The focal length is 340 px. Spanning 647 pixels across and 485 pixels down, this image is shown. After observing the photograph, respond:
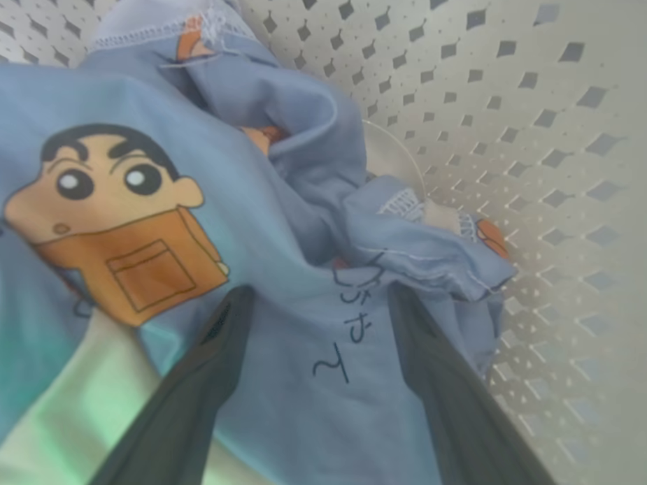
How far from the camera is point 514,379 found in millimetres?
156

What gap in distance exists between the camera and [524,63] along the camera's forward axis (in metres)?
0.090

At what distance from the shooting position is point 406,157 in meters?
0.155

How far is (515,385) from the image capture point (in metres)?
0.157

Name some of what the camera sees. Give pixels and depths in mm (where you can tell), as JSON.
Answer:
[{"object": "basket", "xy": [512, 96], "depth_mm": 100}, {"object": "clothes", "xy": [113, 221]}]

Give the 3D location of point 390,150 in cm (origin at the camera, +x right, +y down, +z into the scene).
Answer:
(3.1, -4.2, 15.6)

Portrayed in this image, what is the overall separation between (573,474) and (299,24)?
247mm

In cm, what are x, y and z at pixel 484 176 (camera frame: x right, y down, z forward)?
(6.0, -2.5, 12.7)

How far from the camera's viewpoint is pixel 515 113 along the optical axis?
10.2 cm

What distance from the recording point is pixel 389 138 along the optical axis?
0.156 m

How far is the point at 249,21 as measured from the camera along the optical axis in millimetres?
119

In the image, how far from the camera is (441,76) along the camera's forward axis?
0.382 ft
